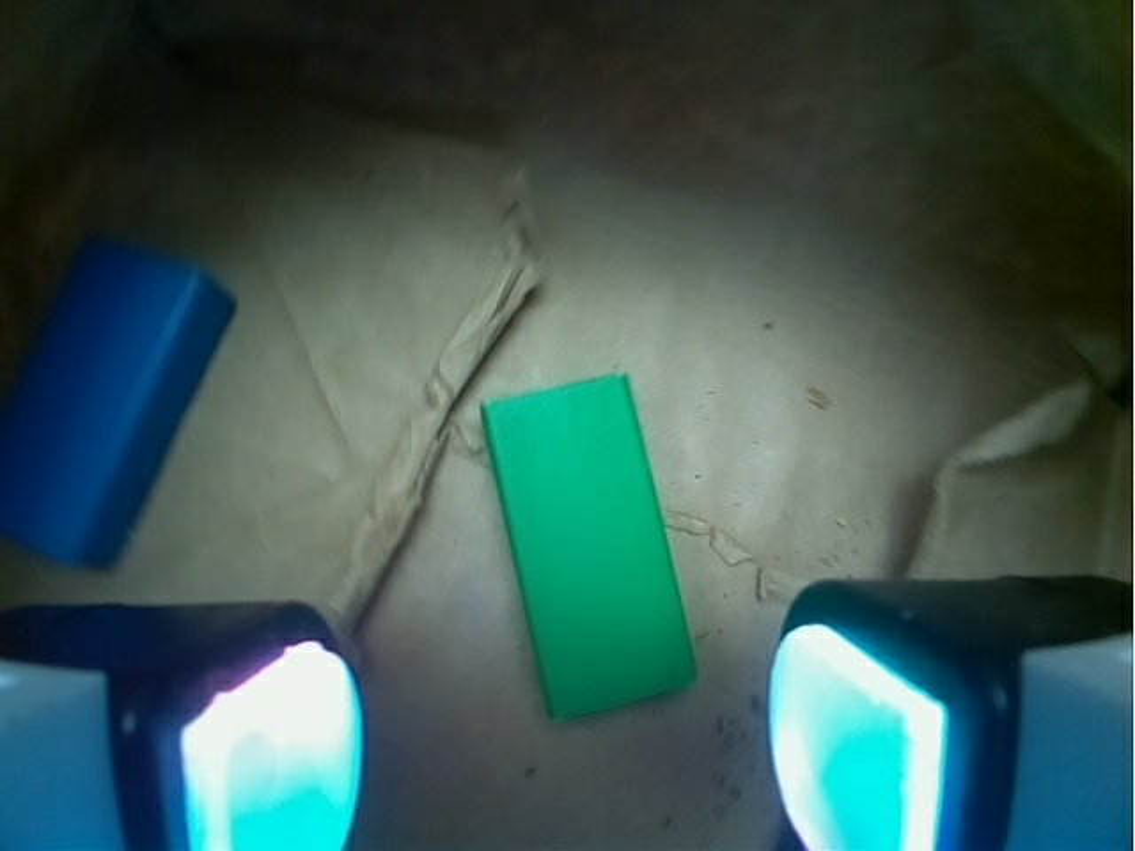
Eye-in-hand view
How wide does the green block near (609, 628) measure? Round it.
3 cm

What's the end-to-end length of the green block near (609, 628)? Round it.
6 cm

